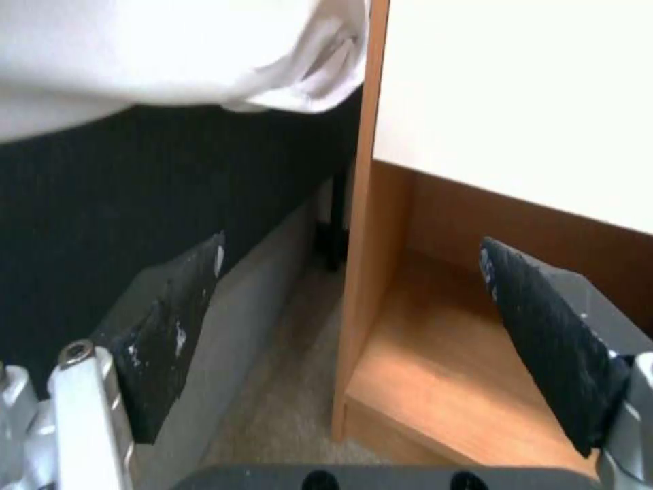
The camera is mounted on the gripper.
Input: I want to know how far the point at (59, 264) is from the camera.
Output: 17.8 centimeters
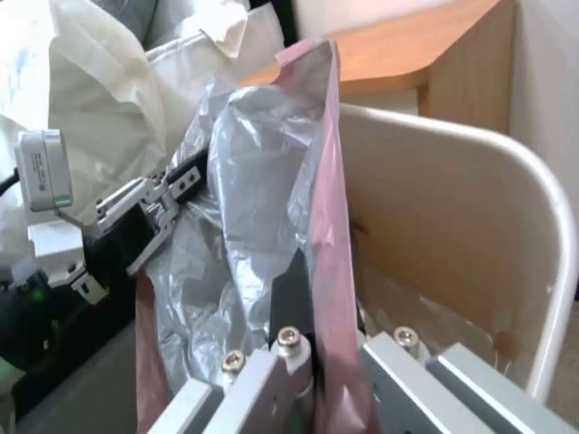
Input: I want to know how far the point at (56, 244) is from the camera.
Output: 22.0 centimeters
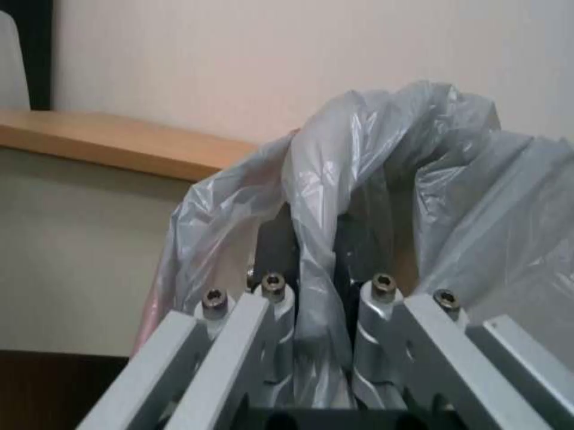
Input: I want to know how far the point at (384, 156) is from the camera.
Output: 13.4 centimeters
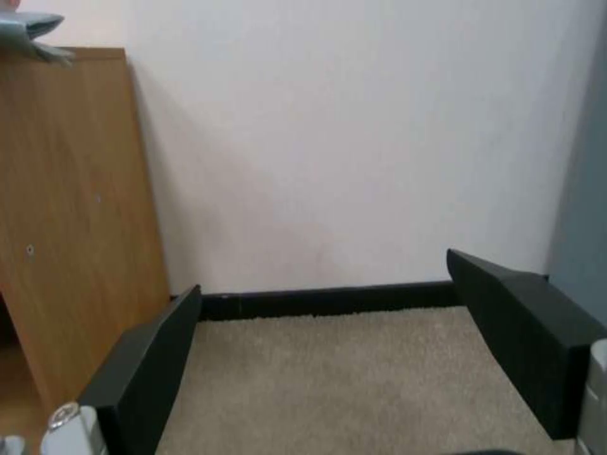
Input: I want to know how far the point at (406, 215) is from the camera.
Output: 64.8 centimeters
